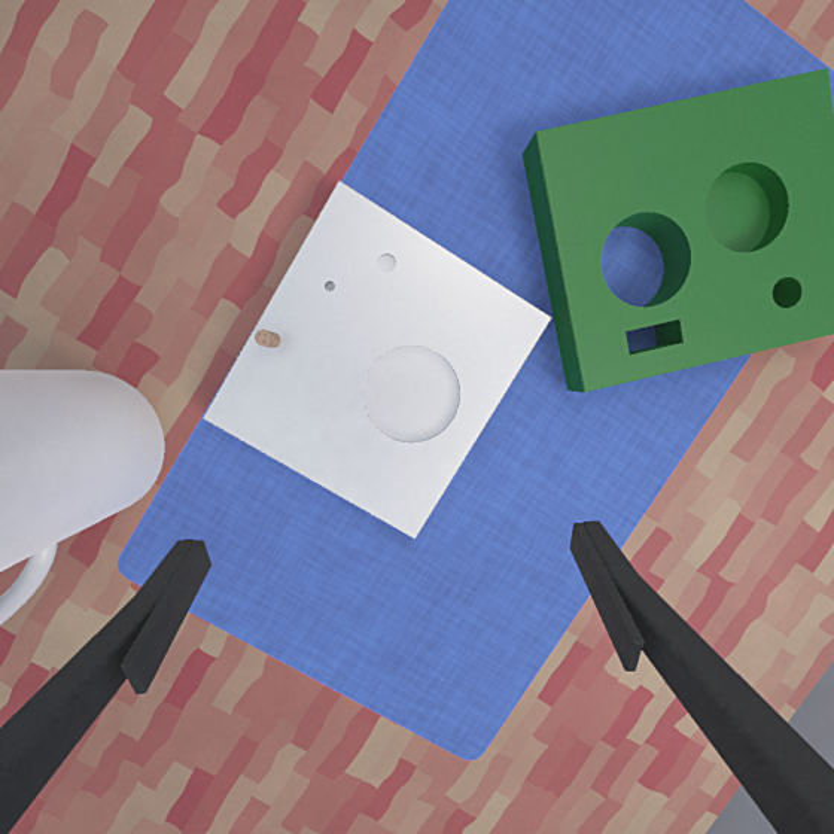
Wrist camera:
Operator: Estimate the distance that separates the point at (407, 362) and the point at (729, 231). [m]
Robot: 0.19 m
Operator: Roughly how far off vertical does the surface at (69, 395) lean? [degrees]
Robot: 0 degrees
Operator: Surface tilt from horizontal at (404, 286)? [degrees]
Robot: 0 degrees
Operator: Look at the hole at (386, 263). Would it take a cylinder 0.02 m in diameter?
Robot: no
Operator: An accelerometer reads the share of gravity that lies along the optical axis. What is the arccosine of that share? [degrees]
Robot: 6 degrees
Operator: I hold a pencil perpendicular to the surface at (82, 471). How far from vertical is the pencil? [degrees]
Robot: 90 degrees
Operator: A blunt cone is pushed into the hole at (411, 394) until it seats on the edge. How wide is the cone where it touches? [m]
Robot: 0.05 m
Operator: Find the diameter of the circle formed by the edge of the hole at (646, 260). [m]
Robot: 0.05 m
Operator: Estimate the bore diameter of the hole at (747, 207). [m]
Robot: 0.04 m
